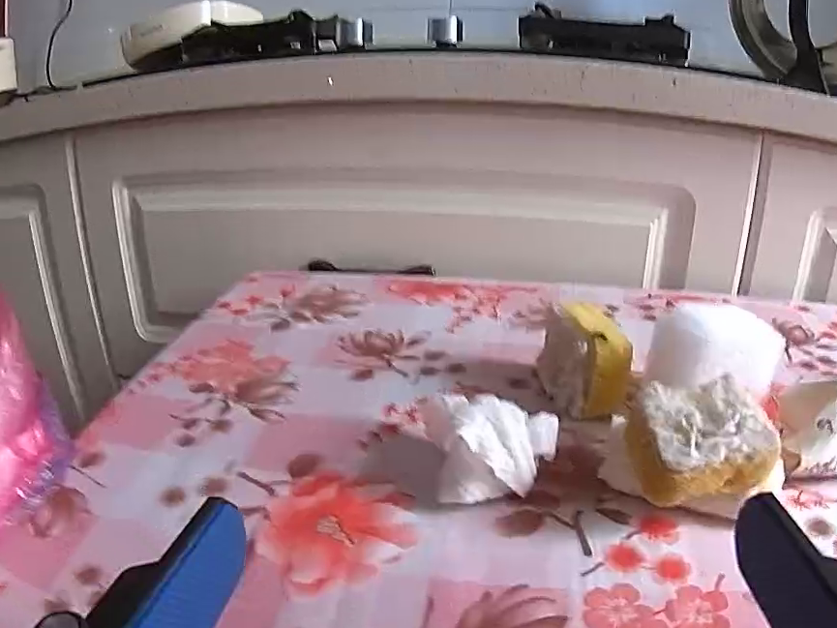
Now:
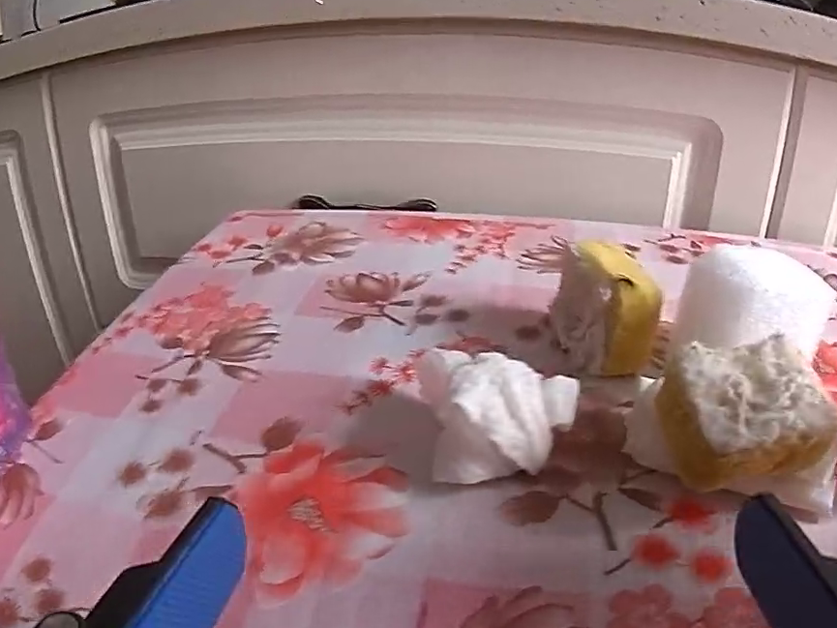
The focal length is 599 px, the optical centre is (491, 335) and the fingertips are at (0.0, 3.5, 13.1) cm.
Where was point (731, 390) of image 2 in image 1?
[684, 420]
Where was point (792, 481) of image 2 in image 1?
[742, 497]
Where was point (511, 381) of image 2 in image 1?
[502, 418]
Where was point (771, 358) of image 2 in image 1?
[720, 394]
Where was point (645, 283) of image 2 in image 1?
[617, 337]
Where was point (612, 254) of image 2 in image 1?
[589, 313]
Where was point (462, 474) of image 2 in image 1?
[462, 495]
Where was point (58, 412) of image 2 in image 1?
[100, 444]
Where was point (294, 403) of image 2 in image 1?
[315, 439]
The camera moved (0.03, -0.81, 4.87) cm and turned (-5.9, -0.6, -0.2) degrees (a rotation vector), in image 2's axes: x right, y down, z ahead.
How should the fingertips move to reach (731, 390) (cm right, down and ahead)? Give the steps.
Match in image 1: (684, 420)
Lens distortion: too large to triangulate
Depth by eye ≈ 20.3 cm
Right of the camera ≈ 8.6 cm
Down from the camera ≈ 2.0 cm
Offset = (right, down, depth) - fingertips = (8.6, 2.0, 20.3) - (0.0, 3.5, 13.1) = (8.6, -1.5, 7.2) cm
Between the fingers? no
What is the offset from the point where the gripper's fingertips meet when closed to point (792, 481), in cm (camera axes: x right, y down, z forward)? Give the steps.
Match in image 1: (742, 497)
Lens distortion: too large to triangulate
Depth by eye ≈ 21.3 cm
Right of the camera ≈ 12.0 cm
Down from the camera ≈ 5.8 cm
Offset = (right, down, depth) - fingertips = (12.0, 5.8, 21.3) - (0.0, 3.5, 13.1) = (12.0, 2.3, 8.2) cm
Between the fingers? no
